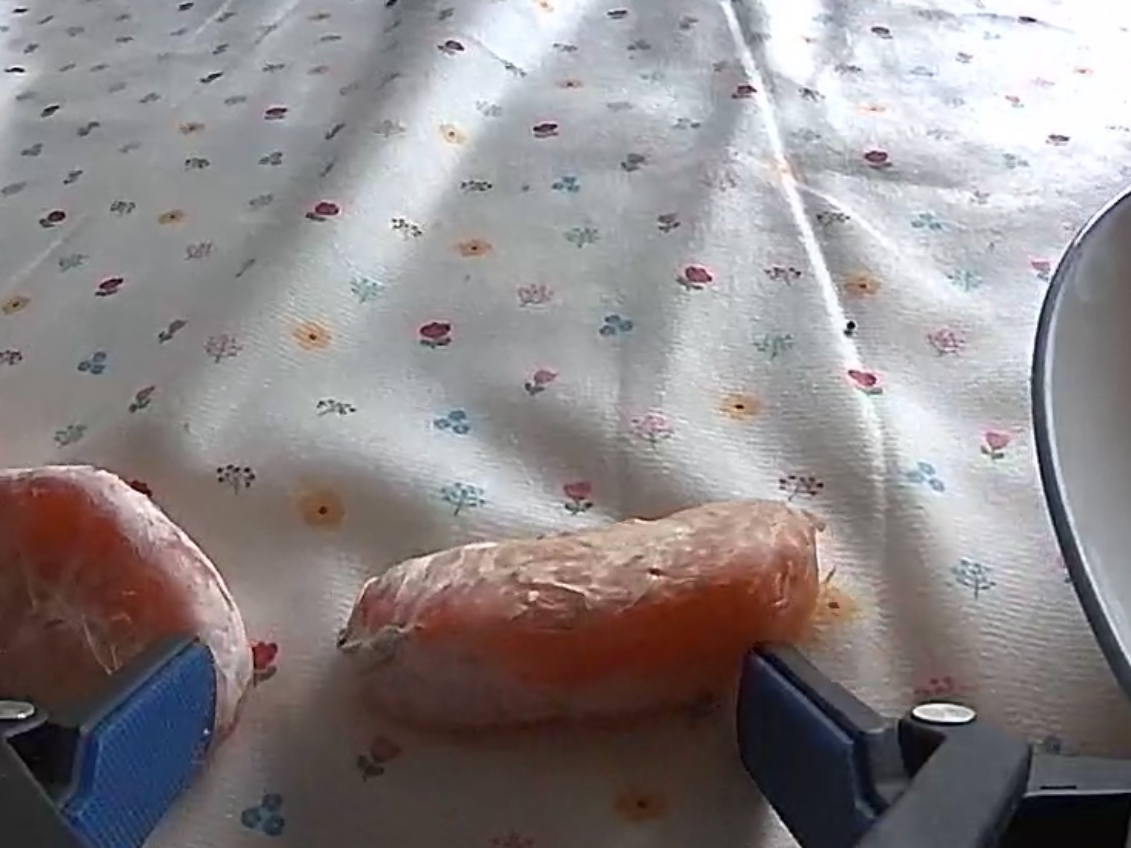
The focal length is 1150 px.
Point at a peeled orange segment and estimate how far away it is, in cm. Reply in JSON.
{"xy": [592, 633], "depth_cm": 15.6}
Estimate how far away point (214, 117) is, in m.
0.337
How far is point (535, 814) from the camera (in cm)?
15.4
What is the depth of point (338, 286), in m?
0.251
